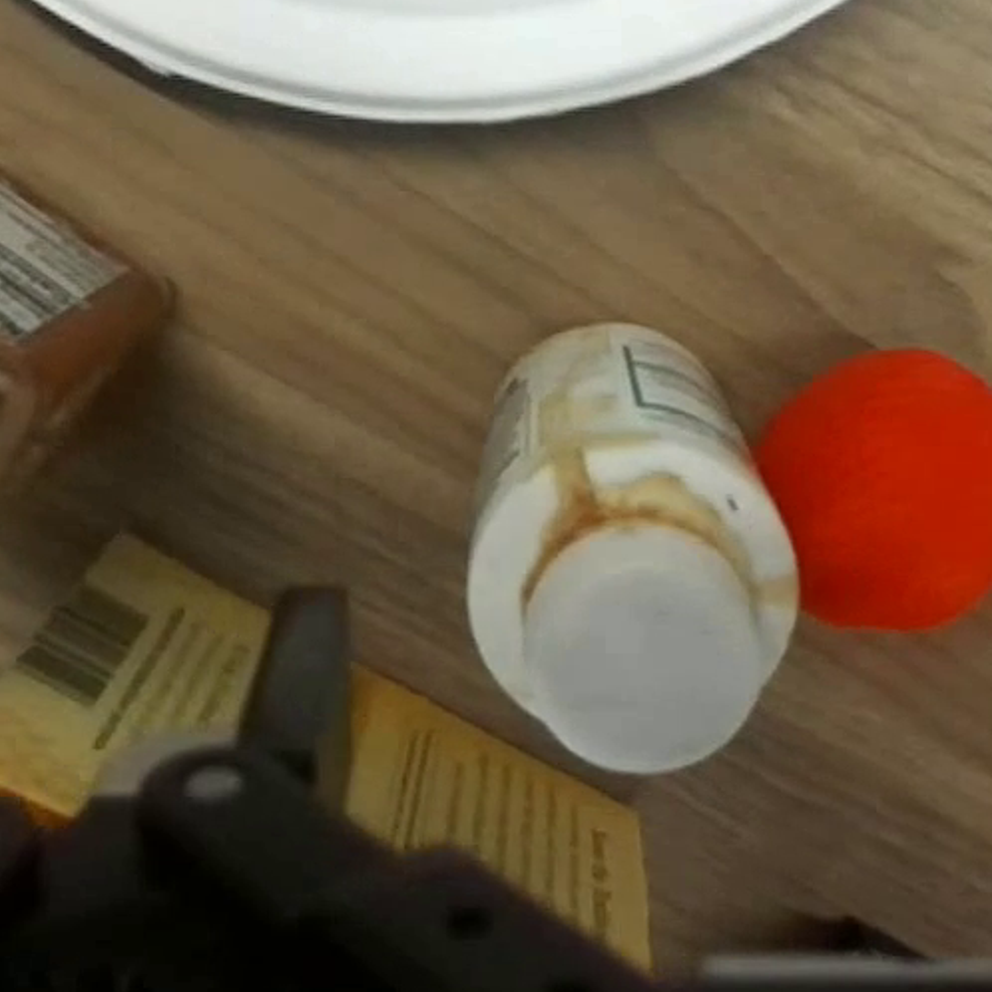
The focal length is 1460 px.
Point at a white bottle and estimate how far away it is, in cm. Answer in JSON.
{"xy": [634, 566], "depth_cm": 17.1}
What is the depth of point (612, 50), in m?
0.220
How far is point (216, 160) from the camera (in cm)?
24.5
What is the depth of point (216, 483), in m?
0.262
